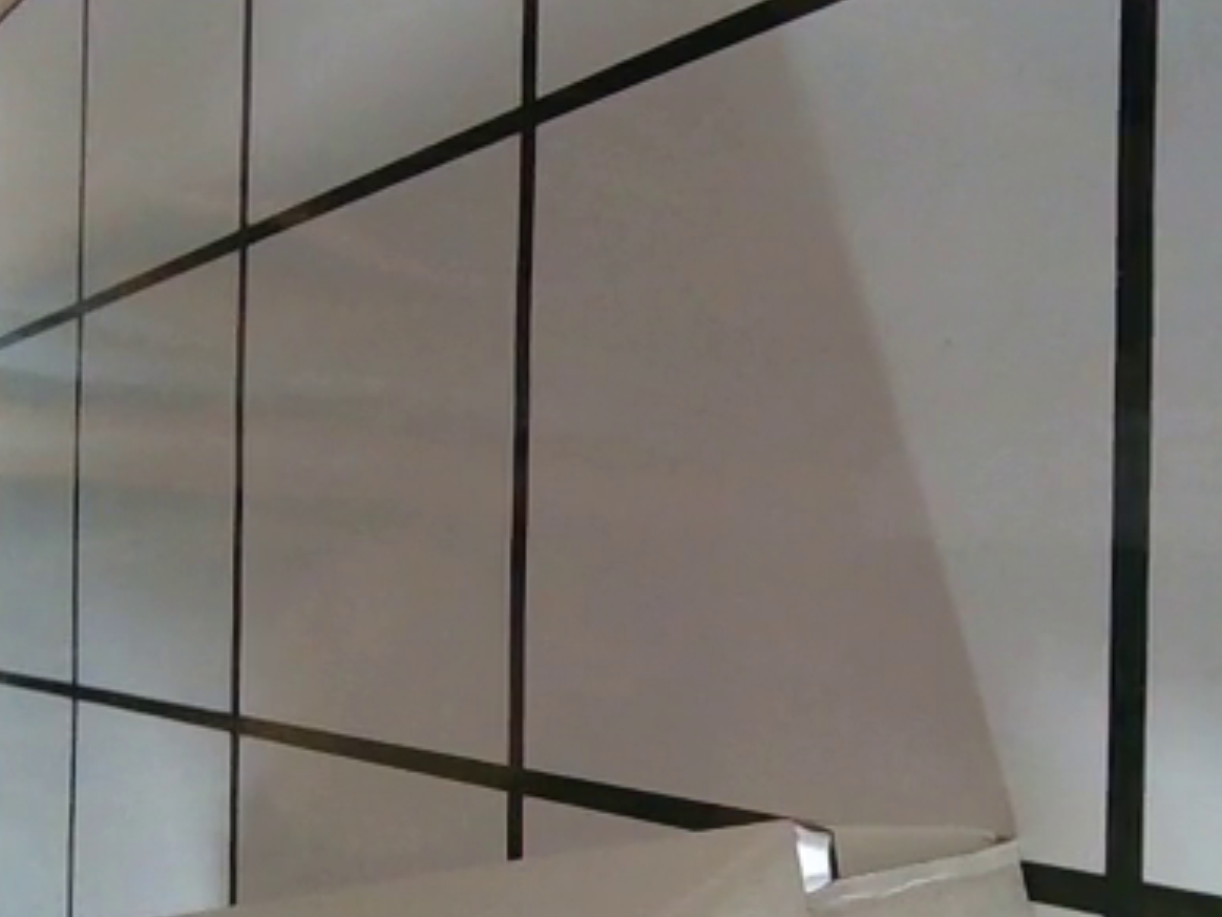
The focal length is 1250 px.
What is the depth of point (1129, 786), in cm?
11.9
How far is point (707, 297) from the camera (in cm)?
16.0
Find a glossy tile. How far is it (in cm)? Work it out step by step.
Pixel: (382, 304)
Endpoints: (373, 737), (382, 198)
Size in pixels = √((382 - 373)² + (737 - 198)²) = 539 px
Real size ≈ 9.4 cm
Depth = focal length · real size / size in pixels = 1250 · 9.4 / 539 = 21.8 cm
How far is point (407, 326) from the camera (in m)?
0.210
